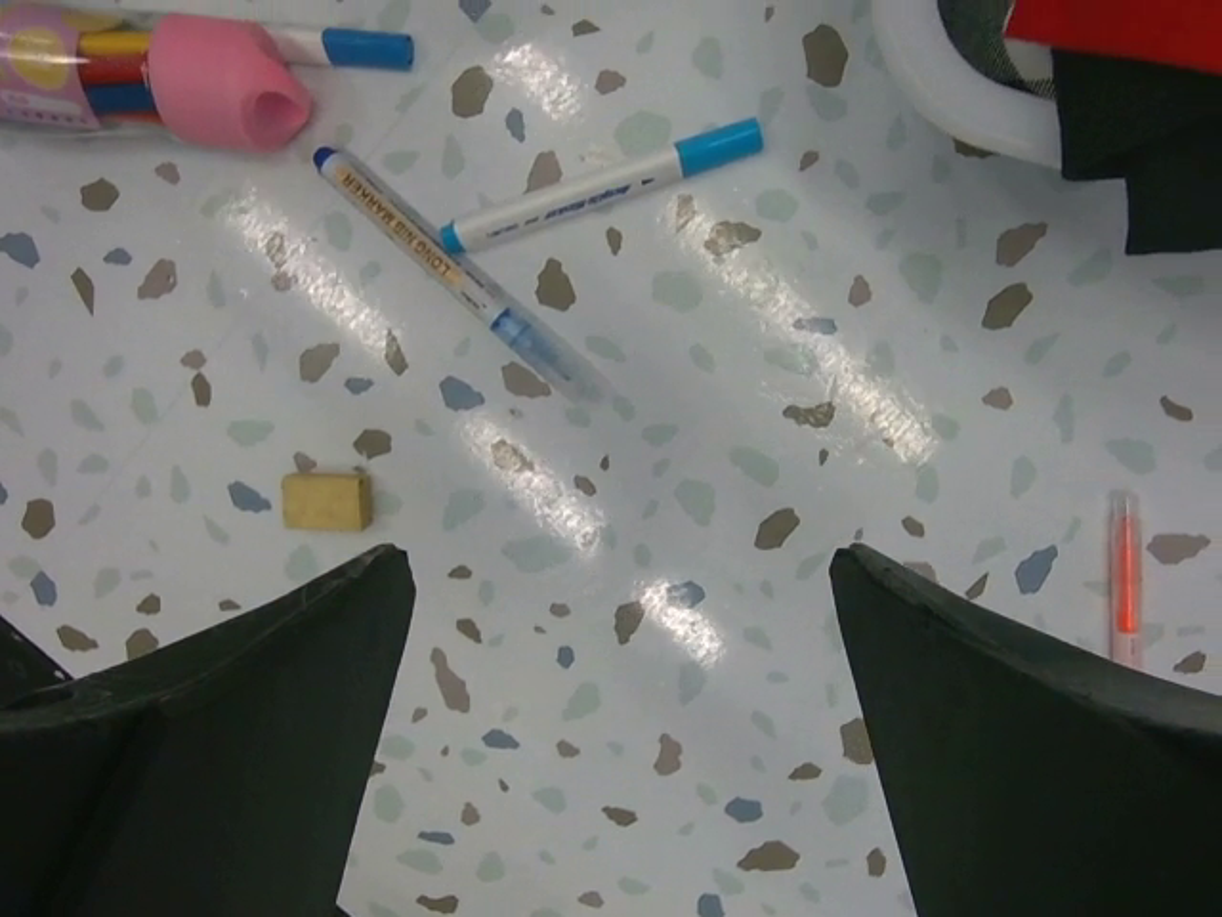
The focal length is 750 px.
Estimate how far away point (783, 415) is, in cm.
29.1
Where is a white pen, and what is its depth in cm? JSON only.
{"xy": [602, 180], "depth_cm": 27.5}
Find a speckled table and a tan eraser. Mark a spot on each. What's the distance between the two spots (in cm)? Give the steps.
Speckled table: pixel (764, 631), depth ≈ 30.7 cm
Tan eraser: pixel (325, 501), depth ≈ 29.9 cm
Difference in the image plane ≈ 18.5 cm
Depth difference = 30.7 - 29.9 = 0.8 cm
Distance = sqrt(difference in the image plane^2 + depth difference^2) = sqrt(18.5^2 + 0.8^2) = 18.5 cm
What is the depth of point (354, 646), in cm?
11.9
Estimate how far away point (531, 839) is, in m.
0.333
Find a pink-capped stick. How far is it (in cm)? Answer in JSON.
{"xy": [203, 77], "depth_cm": 24.5}
